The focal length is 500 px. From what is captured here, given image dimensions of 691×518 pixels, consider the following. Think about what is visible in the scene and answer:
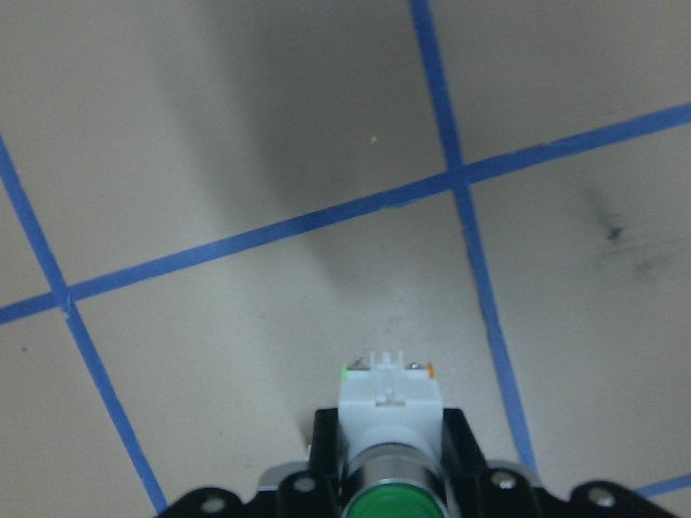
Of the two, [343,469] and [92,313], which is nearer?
[343,469]

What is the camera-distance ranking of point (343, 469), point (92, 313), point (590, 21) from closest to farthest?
point (343, 469) → point (590, 21) → point (92, 313)

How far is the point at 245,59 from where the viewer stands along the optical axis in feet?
0.867

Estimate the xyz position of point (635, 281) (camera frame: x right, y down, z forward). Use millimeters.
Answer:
(168, 15, 296)

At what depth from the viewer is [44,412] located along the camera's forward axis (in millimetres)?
314

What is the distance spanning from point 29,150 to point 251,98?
0.126 metres

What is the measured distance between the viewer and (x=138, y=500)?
330mm

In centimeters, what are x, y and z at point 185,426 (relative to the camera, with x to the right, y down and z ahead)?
(-10.6, 10.9, 31.7)

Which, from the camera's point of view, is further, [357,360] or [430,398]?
[357,360]

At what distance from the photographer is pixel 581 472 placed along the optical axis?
32.8 centimetres

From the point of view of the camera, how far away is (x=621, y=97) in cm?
27.0

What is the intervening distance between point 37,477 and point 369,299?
0.249m

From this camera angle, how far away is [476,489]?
0.364 feet

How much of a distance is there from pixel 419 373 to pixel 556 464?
0.218 meters

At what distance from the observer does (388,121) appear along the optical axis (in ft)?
0.894

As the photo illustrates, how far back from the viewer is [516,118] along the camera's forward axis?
0.273 meters

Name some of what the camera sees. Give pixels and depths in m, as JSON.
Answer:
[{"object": "single button", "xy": [391, 414], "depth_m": 0.149}]

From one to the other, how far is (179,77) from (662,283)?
0.300 meters
